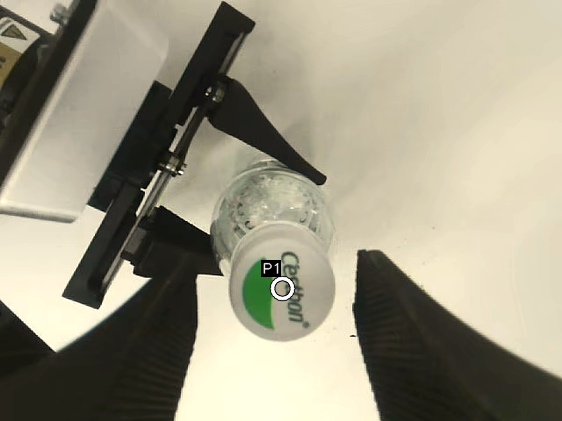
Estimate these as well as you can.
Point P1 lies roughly 0.3 cm from the fingertips.
